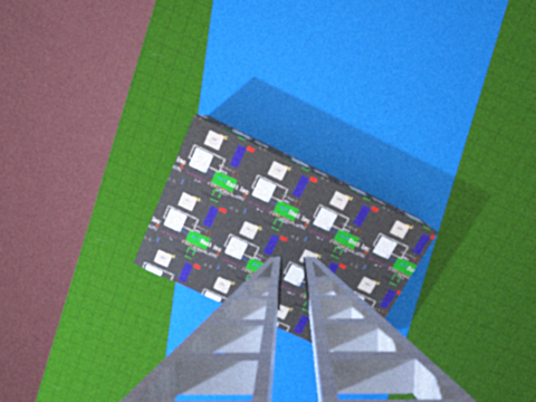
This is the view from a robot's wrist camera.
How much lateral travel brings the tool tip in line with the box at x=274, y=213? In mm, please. left by 15
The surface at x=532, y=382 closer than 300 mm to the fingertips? no
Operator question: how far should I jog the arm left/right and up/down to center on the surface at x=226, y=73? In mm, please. left by 59 / up by 117
